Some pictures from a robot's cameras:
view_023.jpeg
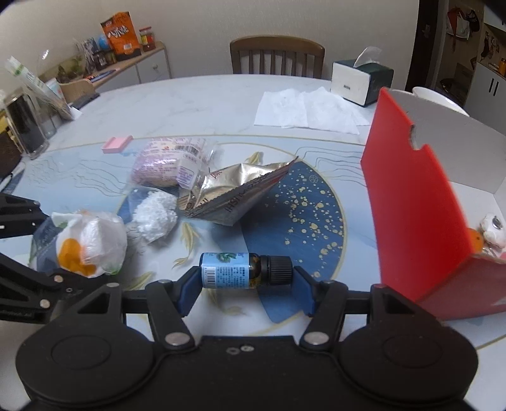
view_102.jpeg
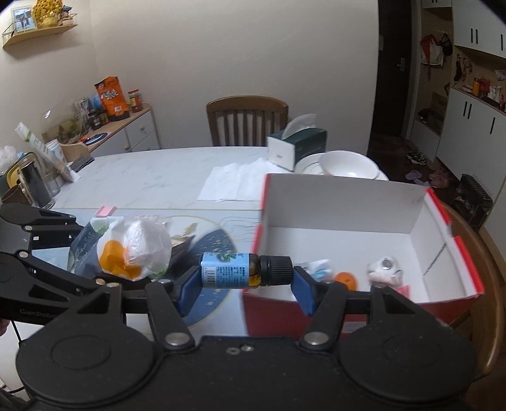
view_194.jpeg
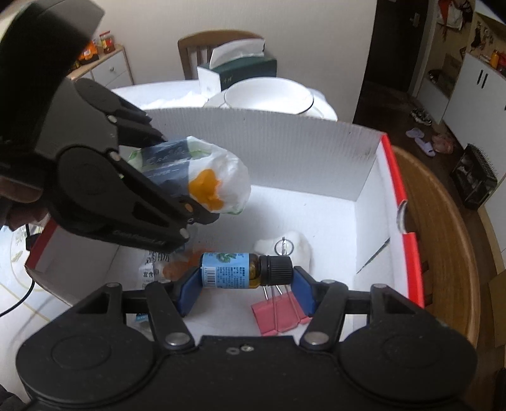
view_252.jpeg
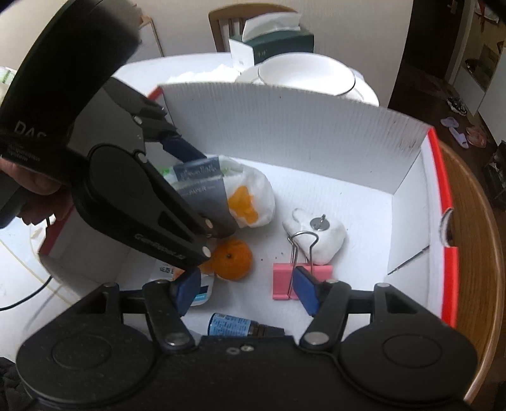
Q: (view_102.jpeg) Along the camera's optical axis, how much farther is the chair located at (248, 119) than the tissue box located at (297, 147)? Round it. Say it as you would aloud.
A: Seventy centimetres
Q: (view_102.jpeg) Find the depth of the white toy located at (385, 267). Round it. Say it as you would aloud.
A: Thirty centimetres
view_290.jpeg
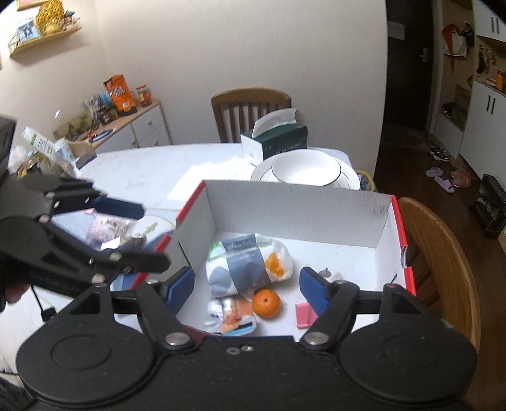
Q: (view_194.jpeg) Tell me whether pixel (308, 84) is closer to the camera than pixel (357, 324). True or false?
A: False
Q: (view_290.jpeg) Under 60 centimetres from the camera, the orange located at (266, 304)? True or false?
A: True
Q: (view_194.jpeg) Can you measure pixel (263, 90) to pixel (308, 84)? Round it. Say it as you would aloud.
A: Ninety-four centimetres
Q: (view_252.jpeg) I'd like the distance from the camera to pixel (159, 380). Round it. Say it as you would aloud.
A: Four centimetres
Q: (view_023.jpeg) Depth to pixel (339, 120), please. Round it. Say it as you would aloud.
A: Thirty-four centimetres
